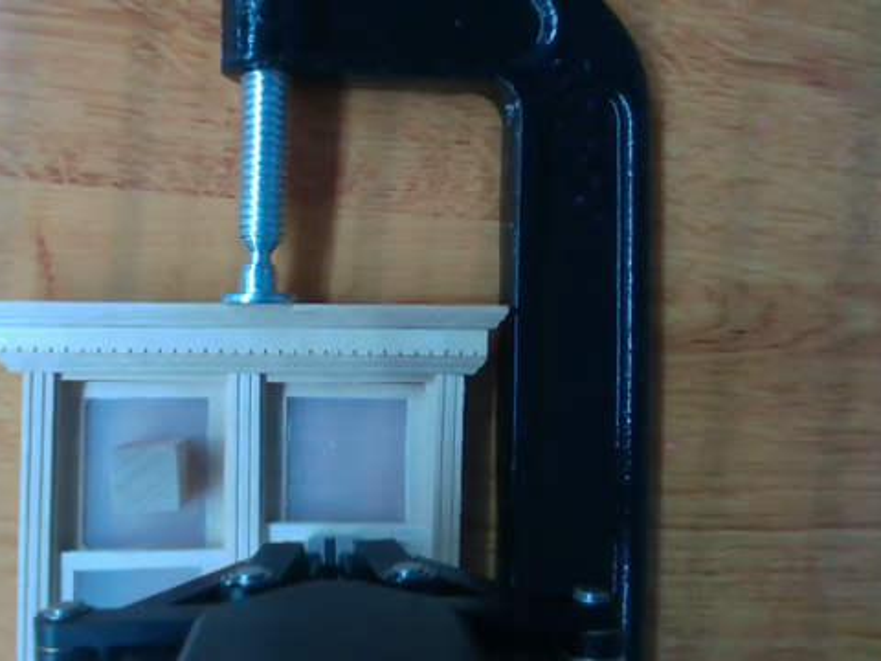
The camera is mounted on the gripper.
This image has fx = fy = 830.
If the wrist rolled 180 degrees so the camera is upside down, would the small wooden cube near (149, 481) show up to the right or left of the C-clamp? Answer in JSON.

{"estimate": "right"}

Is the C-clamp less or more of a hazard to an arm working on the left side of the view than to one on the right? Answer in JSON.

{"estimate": "less"}

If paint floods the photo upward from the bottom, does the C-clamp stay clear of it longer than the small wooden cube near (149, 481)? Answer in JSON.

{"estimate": "yes"}

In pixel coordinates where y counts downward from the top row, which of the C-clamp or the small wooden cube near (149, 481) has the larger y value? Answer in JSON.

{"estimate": "the small wooden cube"}

